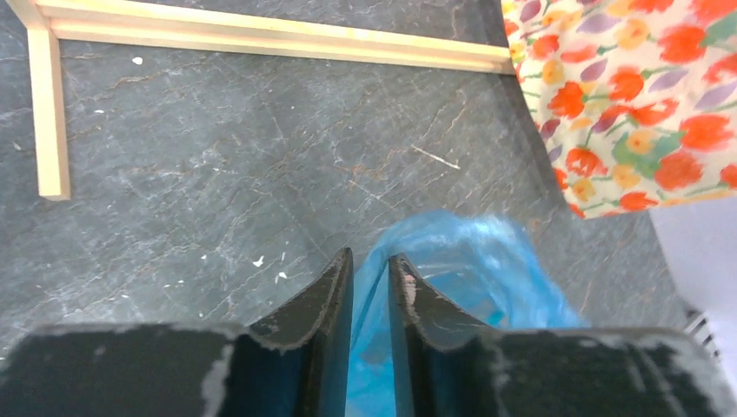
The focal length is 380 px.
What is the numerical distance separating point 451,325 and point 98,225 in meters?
0.319

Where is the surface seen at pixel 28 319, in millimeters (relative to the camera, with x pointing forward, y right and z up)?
(268, -250, -79)

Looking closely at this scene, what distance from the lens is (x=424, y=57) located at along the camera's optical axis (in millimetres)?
428

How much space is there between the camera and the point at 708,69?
0.325 metres

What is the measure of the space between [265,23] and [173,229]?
19.7 centimetres

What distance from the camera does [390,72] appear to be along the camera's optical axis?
43.0 cm

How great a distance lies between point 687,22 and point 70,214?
53.8cm

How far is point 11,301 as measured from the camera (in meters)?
0.266

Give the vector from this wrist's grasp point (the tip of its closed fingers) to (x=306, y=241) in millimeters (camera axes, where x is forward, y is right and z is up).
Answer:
(213, -64, -12)

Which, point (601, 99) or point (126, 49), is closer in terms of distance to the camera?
point (126, 49)

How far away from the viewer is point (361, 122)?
40.5 centimetres

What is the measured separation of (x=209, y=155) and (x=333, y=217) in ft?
0.419

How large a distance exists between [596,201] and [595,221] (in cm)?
12.6

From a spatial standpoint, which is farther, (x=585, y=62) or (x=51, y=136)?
(x=585, y=62)

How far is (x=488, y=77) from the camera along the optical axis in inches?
19.50

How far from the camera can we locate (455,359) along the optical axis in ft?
0.139

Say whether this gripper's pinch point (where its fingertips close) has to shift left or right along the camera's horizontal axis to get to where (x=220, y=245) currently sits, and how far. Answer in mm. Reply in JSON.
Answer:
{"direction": "left", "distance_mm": 134}

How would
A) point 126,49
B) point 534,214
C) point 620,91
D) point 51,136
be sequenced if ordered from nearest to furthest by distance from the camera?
point 51,136, point 126,49, point 620,91, point 534,214

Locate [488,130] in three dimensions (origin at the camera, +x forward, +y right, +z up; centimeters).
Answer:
(48.3, 14.7, 10.2)

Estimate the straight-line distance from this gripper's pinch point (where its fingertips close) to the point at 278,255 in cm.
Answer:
21.9

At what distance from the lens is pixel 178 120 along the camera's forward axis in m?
0.328

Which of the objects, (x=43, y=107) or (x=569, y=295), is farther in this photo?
(x=569, y=295)

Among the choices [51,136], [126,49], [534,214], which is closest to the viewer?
[51,136]

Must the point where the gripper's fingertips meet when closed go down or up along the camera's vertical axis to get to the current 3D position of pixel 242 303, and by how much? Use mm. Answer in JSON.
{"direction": "down", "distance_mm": 64}

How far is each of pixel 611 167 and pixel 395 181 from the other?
0.240m

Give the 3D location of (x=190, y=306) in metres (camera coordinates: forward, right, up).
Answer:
(0.313, -0.154, -0.081)

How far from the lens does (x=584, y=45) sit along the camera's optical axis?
396mm
